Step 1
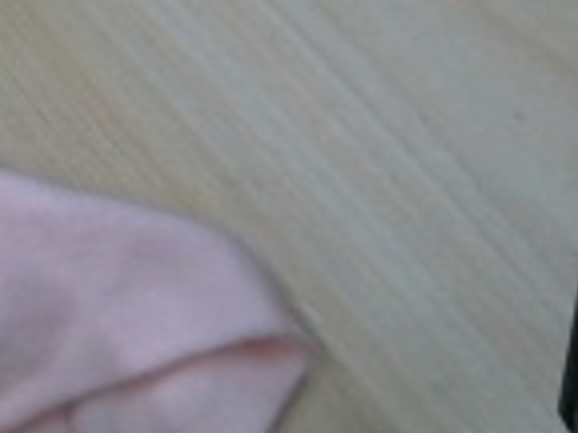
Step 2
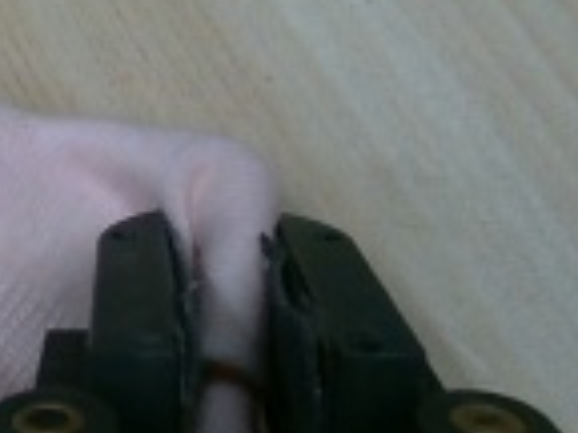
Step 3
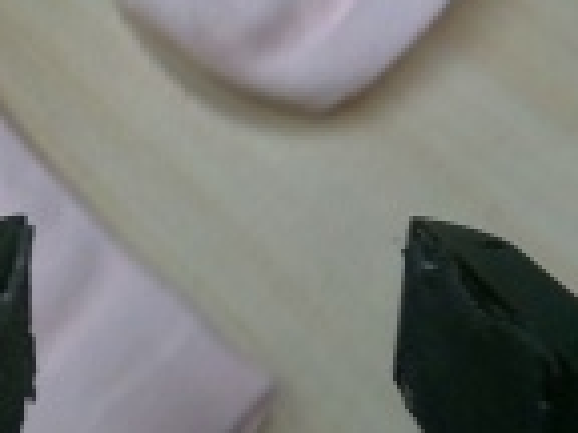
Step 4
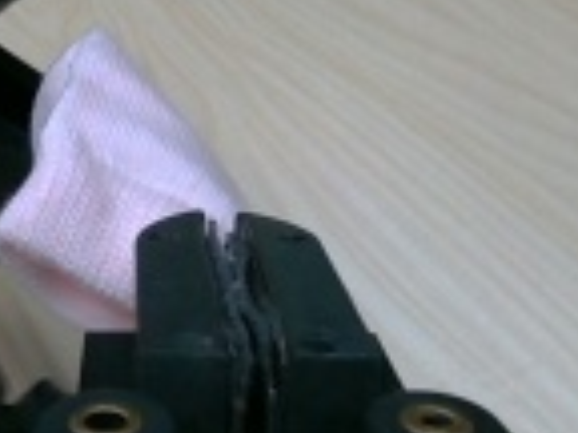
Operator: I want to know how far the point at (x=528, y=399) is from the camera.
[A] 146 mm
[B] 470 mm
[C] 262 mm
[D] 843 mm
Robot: [C] 262 mm
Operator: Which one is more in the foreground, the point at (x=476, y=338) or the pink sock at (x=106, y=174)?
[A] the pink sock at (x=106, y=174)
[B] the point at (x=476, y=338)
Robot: [A] the pink sock at (x=106, y=174)
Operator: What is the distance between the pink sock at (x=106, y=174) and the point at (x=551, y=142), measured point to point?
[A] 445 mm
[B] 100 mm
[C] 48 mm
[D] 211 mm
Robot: [D] 211 mm
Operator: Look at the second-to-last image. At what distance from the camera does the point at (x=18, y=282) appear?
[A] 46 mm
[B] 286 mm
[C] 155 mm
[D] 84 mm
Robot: [D] 84 mm
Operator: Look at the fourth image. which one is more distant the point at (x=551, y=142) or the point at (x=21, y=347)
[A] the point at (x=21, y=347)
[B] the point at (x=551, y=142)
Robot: [B] the point at (x=551, y=142)
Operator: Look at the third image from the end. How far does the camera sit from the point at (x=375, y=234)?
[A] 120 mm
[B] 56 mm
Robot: [A] 120 mm
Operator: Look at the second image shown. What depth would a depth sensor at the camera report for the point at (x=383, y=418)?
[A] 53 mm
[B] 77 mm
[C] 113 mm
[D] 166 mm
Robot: [B] 77 mm
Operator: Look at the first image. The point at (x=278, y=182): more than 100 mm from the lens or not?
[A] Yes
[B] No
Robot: [A] Yes
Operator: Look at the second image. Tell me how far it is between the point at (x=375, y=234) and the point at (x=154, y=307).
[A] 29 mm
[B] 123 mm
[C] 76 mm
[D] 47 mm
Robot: [D] 47 mm
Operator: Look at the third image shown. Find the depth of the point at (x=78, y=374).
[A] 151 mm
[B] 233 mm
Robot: [A] 151 mm
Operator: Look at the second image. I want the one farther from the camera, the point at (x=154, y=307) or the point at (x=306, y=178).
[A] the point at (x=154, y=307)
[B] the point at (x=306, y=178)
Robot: [B] the point at (x=306, y=178)
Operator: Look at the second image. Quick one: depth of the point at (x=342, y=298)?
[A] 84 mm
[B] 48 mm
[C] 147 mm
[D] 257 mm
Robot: [A] 84 mm
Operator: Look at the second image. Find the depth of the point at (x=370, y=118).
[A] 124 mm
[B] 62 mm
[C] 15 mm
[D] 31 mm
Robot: [A] 124 mm
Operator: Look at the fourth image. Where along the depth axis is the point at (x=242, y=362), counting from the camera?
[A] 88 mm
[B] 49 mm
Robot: [A] 88 mm
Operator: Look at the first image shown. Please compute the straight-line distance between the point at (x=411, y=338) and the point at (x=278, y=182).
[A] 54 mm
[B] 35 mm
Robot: [B] 35 mm
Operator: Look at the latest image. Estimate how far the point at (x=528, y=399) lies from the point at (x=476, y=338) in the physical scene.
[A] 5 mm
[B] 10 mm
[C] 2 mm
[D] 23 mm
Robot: [D] 23 mm
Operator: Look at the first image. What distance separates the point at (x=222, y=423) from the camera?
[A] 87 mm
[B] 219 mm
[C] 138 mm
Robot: [C] 138 mm
